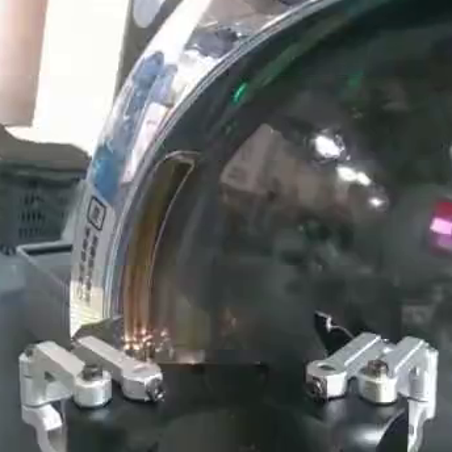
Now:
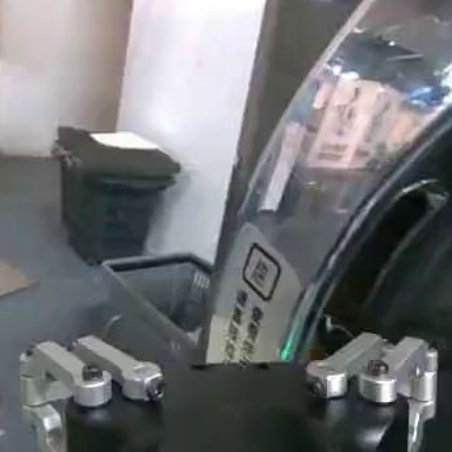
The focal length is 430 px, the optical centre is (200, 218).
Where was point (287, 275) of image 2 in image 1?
[109, 213]
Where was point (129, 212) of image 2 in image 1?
[44, 202]
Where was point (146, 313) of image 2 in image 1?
[57, 291]
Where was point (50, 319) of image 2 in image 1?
out of view
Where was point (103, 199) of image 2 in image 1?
[19, 190]
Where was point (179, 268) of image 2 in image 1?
hidden
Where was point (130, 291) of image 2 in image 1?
[42, 272]
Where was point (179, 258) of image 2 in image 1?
hidden
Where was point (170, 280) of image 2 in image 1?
hidden
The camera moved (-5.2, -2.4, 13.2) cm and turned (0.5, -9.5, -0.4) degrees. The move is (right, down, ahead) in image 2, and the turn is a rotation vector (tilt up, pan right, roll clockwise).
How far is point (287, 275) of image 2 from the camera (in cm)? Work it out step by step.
Match in image 1: (109, 213)
Lens distortion: small
With the camera's turn undone = (109, 213) rotated by (-0.5, 9.5, 0.4) degrees = (182, 216)
Disparity in x = 182 − 287 = -105 px
Pixels from centre = 182 − 200 = -18 px
Depth = (focal length × move right − pixels from centre × move ahead) / disparity = (430 × (-5.2) − (-18) × 13.2) / (-105) = (-2236 − (-237.6)) / (-105) = -1998.4 / (-105) = 19.0 cm
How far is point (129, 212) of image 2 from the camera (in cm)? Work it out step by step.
Match in image 1: (44, 202)
Lens distortion: small
With the camera's turn undone = (44, 202) rotated by (-0.5, 9.5, 0.4) degrees = (121, 206)
Disparity in x = 121 − 129 = -8 px, too small to triangulate
Depth by eye ≈ 160.8 cm
